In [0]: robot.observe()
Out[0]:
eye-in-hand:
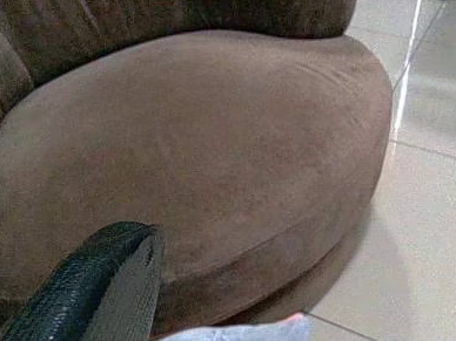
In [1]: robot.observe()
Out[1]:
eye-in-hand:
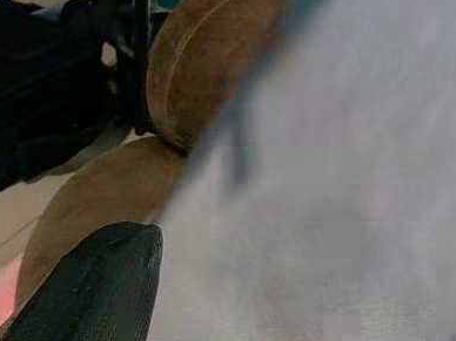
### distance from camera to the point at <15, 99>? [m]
0.958 metres.

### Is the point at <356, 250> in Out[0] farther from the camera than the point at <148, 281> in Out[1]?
Yep.

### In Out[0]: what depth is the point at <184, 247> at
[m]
0.556 metres.

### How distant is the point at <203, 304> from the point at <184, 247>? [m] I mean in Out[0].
0.090 metres.

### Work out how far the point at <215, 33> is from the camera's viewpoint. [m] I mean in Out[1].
0.683 metres.

